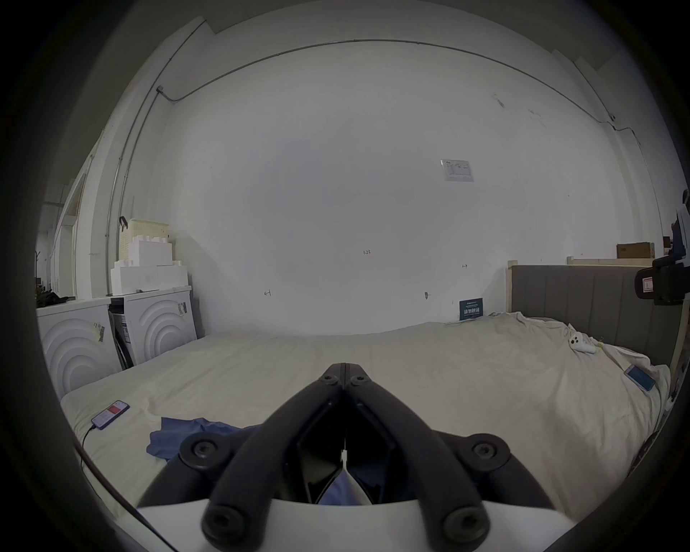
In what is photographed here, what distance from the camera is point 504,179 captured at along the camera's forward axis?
106.3cm

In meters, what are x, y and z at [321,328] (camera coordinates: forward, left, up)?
(1.197, 0.145, -0.311)

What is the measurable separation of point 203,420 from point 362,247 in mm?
1075

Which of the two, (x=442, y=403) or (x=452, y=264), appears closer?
(x=442, y=403)

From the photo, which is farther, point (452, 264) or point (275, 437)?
point (452, 264)

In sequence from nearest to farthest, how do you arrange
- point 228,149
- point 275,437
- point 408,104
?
point 275,437 → point 408,104 → point 228,149

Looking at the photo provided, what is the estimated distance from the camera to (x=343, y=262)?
1.18 meters

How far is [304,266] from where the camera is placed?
1.19 meters

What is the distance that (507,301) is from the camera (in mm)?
1069

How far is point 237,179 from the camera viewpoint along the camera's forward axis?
1.20m

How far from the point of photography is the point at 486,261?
1.11 m

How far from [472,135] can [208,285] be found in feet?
7.29

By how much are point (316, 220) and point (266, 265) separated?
1.387ft

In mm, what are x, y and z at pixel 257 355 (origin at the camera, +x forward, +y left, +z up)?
(822, 401, -359)

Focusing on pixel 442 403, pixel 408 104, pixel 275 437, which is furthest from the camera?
pixel 408 104

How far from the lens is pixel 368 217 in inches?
45.39

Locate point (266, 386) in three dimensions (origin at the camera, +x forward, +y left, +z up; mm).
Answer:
(566, 255, -355)

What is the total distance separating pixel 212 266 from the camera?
1252 millimetres

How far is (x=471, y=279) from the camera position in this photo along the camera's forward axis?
3.679 ft

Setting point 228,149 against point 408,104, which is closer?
point 408,104

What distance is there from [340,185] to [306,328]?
2.931ft

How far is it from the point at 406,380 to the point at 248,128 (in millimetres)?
1842

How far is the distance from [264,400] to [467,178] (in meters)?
1.57
